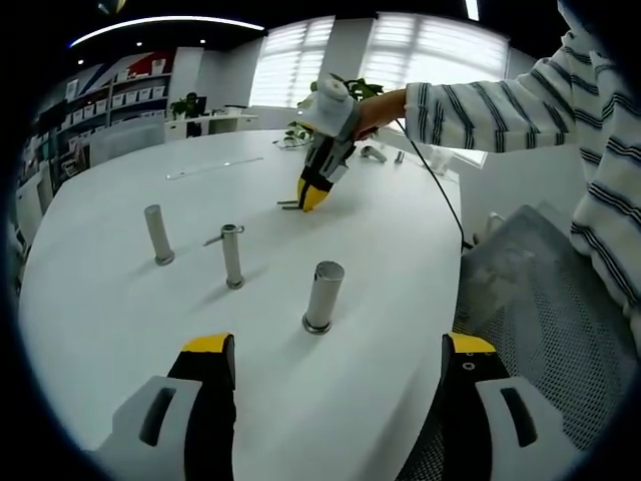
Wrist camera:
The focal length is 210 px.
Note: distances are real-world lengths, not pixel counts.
| straight-line distance the point at <289, 294> to the point at <192, 156> | 0.605 metres |
| viewer distance to the point at <289, 294> | 0.199 metres |
| range the point at <453, 285> to the point at <508, 209> | 2.338 metres |
| additional distance the point at <192, 156> beyond the point at <375, 385> | 0.377 metres |
| farther object (the point at <411, 97> | the point at <334, 277>) | the point at <411, 97> |
| camera-to-point at <453, 285> distance | 0.264 metres |
| the point at <508, 209> z distance from camera | 1.744 metres |
| real distance the point at <334, 277> to the point at <375, 385> | 0.095 metres |
